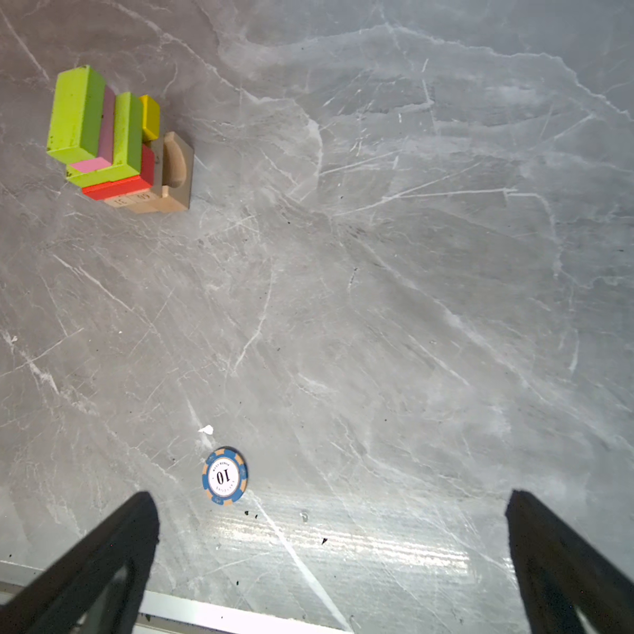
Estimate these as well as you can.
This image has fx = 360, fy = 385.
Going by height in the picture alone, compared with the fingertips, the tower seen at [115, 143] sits higher.
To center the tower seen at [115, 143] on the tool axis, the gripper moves 6 inches left and 3 inches up.
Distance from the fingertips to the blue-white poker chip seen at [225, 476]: 9 inches.
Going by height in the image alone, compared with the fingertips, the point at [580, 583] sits lower.
